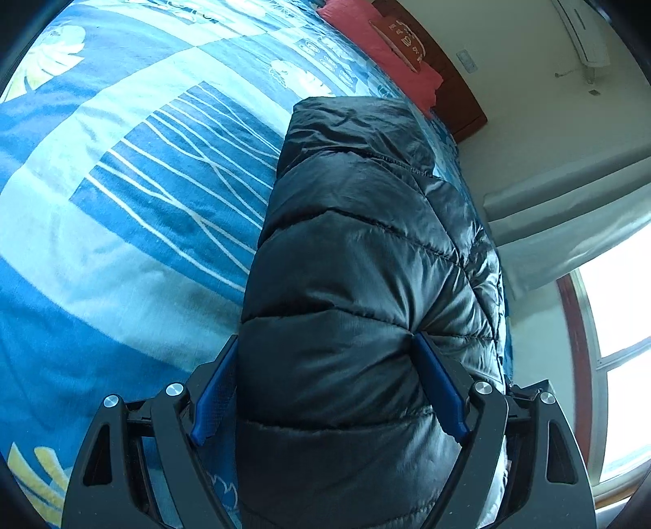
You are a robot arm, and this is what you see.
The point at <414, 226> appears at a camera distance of 4.4 in.
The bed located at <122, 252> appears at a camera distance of 3.2 in.
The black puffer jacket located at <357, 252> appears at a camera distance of 3.7 in.
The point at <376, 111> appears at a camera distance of 5.7 in.
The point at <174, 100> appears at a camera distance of 4.4 in.
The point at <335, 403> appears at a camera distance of 3.0 in.
